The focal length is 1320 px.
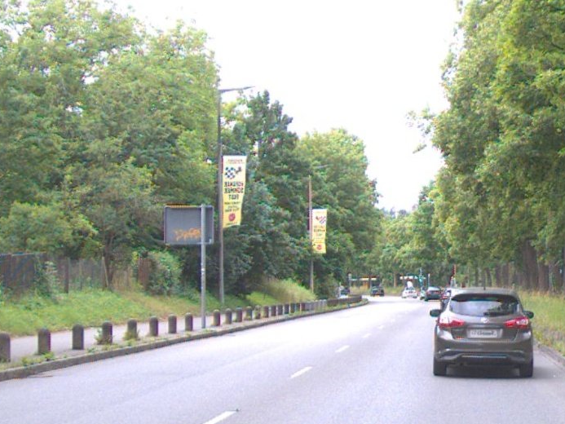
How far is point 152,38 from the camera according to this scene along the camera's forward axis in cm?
7705

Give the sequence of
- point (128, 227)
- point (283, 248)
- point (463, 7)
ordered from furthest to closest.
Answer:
point (283, 248), point (128, 227), point (463, 7)

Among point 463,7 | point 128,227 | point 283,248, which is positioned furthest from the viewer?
point 283,248

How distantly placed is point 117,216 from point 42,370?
29543 mm

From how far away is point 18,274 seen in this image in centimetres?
4188

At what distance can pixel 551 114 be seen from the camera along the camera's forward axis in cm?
2740

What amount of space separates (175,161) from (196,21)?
14799mm

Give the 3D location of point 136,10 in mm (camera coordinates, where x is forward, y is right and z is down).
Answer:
(73538, -7698, -10320)

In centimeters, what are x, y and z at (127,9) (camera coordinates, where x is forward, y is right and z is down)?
(7236, -803, -1018)

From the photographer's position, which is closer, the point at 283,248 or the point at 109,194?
the point at 109,194

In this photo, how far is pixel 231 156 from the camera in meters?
73.7

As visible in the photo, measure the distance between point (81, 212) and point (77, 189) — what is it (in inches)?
405

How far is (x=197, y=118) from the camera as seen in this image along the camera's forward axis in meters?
69.6

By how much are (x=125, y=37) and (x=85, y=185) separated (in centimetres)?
1533

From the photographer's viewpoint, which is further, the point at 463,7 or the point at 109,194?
the point at 109,194

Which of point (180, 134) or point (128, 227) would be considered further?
point (180, 134)

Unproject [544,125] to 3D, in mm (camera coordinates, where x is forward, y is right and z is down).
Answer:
(30587, 6126, -1956)

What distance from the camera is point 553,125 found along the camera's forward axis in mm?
30345

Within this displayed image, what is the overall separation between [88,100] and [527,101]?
43346mm

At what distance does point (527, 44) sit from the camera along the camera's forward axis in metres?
27.7

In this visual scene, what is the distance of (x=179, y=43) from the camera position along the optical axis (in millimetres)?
72948

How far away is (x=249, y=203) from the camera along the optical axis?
73.2 metres

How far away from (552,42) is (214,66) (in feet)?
156
